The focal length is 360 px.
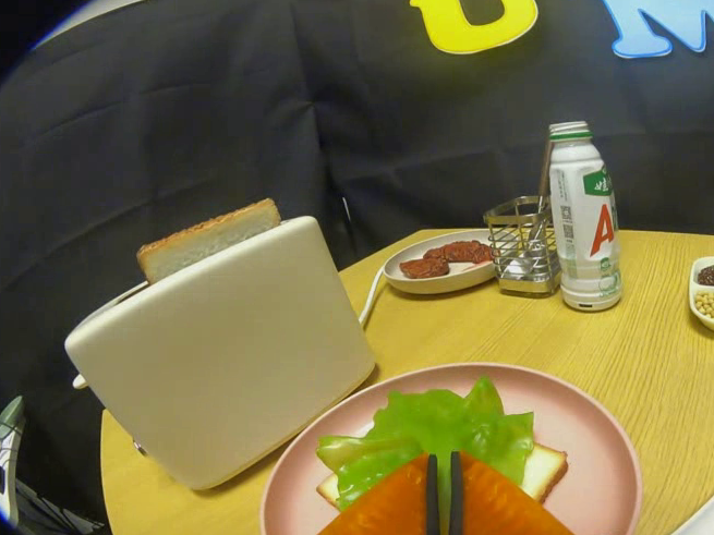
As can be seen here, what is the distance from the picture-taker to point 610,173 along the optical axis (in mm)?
498

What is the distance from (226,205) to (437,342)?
76.3cm

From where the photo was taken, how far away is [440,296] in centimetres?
44.9

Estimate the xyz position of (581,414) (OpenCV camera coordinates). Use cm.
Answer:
(12.6, 9.6, 15.8)

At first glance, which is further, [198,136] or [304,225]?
[198,136]

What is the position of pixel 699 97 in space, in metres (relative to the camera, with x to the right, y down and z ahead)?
(0.513, -0.371, 0.312)

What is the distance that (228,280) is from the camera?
0.748 ft

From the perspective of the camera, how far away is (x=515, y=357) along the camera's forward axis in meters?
0.271

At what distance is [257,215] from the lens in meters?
0.263

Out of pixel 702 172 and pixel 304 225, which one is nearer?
pixel 304 225

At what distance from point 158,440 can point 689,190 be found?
30.35 inches

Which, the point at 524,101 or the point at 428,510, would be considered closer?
the point at 428,510

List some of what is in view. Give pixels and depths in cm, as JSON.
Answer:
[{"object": "leafy greens", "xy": [438, 430], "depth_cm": 14.7}, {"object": "tabletop", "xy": [676, 389], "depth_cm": 15.4}, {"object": "toaster", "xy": [224, 356], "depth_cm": 22.5}, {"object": "pink plate", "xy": [602, 442], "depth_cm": 13.4}]

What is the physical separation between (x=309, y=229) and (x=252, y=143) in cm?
81.3

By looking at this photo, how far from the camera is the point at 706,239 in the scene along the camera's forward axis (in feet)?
1.079

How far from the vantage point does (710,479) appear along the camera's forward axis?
80mm

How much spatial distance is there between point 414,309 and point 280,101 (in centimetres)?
90.0

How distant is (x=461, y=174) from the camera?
0.752m
